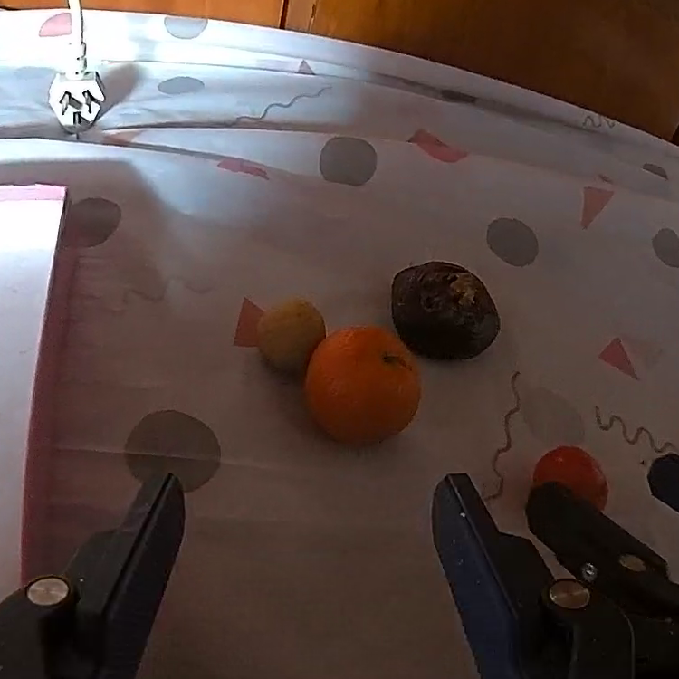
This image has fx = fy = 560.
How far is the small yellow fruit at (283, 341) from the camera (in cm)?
19.7
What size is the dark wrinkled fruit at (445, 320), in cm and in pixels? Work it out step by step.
Actual size ≈ 4.1 cm
Edge pixels: (445, 262), (445, 358)
Size in the image = 358 - 262 = 96 px
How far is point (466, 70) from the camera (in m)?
0.402
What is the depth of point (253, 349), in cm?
20.6
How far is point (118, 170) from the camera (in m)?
0.248
